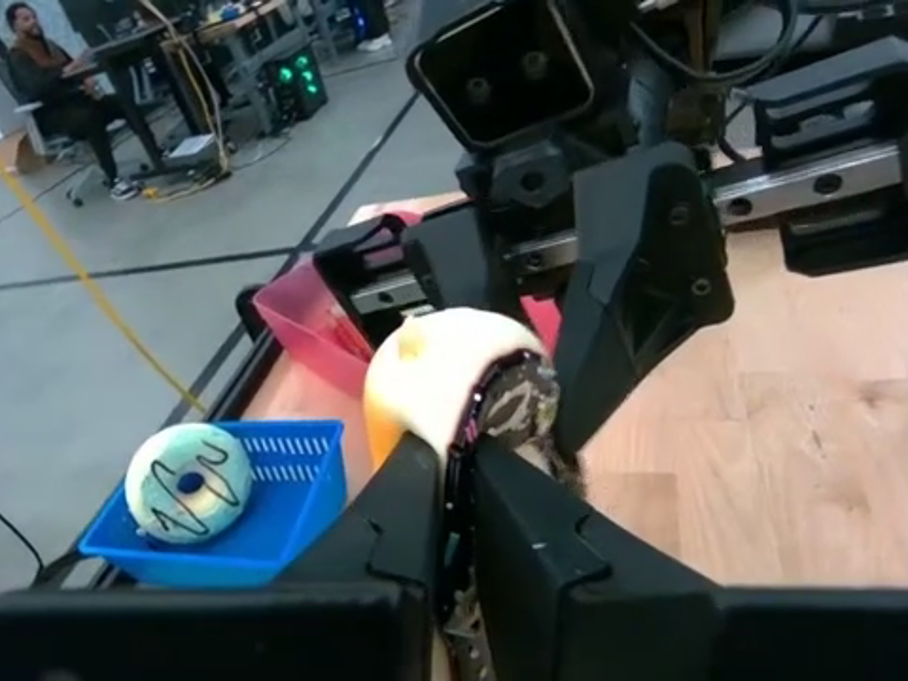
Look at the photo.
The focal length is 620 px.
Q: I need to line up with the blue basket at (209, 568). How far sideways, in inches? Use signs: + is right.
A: -4.5
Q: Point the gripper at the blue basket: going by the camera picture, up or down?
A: down
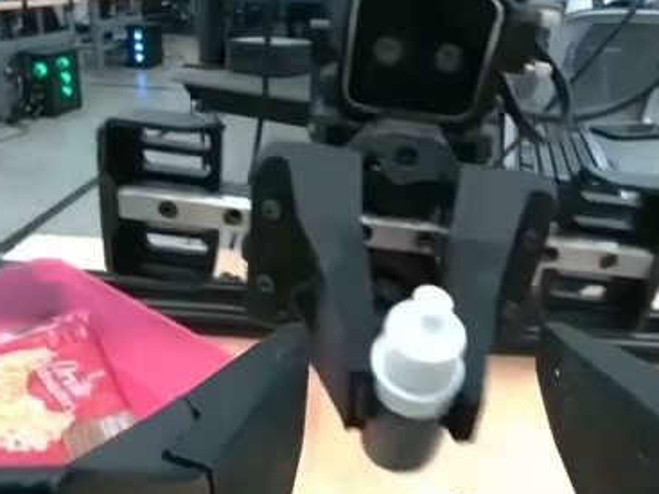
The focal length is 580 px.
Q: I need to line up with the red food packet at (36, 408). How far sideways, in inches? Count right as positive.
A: -9.0
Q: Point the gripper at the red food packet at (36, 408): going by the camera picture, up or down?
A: down
